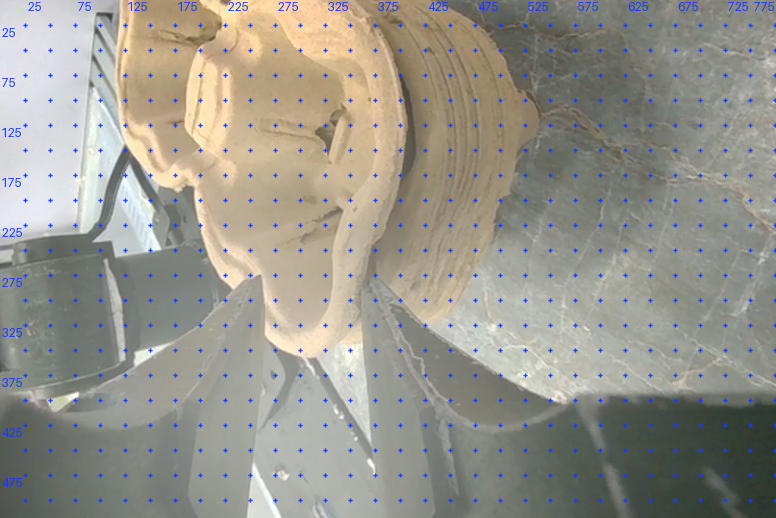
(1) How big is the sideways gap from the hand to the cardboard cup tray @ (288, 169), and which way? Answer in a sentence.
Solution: The left/right gap between the gripper fingers and the cardboard cup tray @ (288, 169) measures 0.4 inches to the left.
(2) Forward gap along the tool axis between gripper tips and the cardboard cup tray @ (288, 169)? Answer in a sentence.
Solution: The forward distance from the fingertips along the gripper's pointing direction to the cardboard cup tray @ (288, 169) is 3.1 inches.
